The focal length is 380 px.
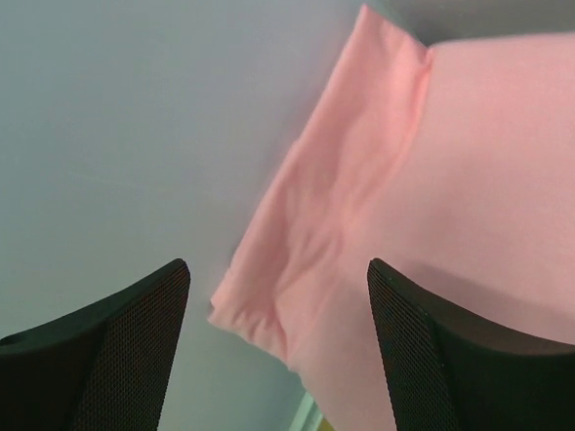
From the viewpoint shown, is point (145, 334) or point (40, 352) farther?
point (145, 334)

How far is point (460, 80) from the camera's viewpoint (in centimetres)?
18.3

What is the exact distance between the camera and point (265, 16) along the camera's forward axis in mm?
187

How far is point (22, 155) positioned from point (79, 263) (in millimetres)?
52

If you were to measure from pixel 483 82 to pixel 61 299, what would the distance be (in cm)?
21.7

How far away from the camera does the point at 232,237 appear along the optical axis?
215 millimetres

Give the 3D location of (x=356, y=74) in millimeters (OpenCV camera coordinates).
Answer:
(38, -77, 209)

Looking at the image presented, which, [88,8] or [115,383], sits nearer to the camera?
[115,383]

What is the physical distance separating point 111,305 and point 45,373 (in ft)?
0.108

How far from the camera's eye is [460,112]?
0.569 ft

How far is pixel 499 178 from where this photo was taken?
0.504 ft

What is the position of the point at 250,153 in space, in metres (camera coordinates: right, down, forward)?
(-0.020, -0.033, 0.205)

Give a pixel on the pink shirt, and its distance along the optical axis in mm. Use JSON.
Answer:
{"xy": [485, 176], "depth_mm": 158}

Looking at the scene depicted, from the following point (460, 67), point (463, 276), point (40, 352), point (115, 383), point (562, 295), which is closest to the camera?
point (40, 352)

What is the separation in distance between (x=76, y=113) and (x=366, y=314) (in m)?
0.154

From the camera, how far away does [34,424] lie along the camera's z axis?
0.211 feet

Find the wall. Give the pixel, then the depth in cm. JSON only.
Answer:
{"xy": [125, 98], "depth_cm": 16.4}

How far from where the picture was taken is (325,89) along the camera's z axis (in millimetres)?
216

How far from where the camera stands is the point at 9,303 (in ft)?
0.535
